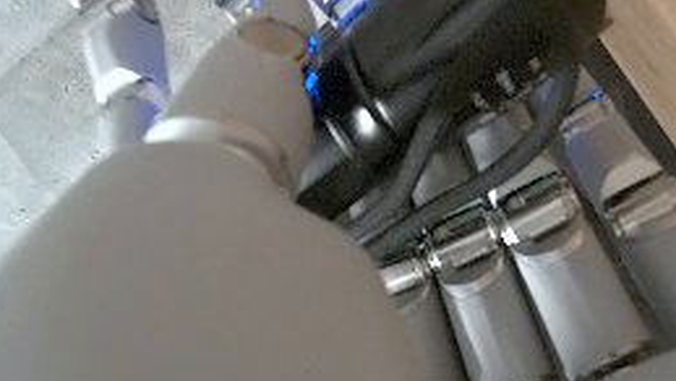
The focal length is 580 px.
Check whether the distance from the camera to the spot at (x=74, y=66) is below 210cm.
yes

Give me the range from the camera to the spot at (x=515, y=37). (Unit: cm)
10.3cm

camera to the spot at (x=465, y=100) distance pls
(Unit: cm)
10.9cm

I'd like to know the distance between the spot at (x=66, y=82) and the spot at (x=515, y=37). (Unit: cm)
97.7cm

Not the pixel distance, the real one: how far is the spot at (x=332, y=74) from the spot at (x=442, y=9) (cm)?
2.4cm

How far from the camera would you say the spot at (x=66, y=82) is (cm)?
97.4cm

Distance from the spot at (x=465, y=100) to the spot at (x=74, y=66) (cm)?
95.0cm

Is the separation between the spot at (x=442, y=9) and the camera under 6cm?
no

